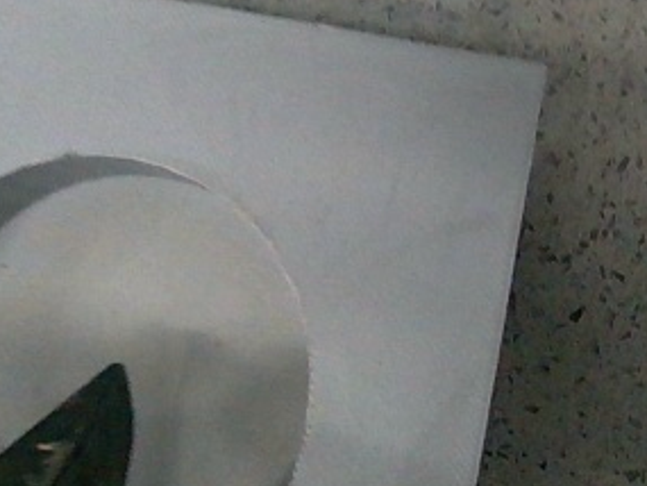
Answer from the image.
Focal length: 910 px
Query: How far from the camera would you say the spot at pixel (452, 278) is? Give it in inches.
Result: 3.8 inches
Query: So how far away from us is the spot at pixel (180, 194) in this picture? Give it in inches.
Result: 4.4 inches
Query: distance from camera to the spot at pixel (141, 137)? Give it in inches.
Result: 4.2 inches
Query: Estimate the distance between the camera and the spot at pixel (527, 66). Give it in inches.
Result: 3.9 inches
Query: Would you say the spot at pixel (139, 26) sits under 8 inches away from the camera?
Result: Yes
